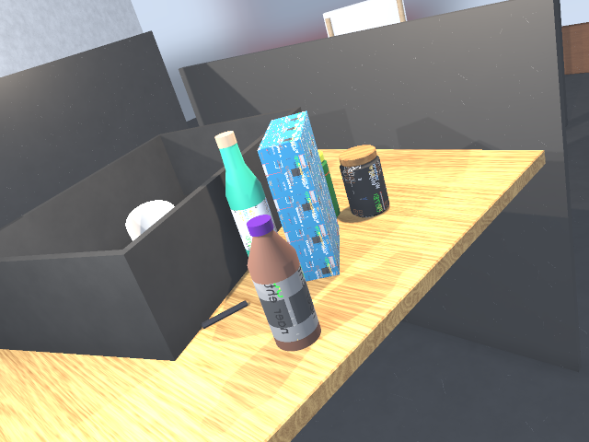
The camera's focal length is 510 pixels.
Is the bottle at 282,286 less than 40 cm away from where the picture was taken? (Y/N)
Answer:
N
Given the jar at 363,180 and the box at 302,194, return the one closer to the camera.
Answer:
box
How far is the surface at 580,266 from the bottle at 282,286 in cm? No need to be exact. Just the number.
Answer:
134
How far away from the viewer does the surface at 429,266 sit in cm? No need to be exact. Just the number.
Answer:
72
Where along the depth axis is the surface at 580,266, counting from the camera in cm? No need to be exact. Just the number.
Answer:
158
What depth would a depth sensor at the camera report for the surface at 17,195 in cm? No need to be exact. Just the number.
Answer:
142
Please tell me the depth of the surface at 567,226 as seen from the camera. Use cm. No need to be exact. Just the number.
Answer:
107
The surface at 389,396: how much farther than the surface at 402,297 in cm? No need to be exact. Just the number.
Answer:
66
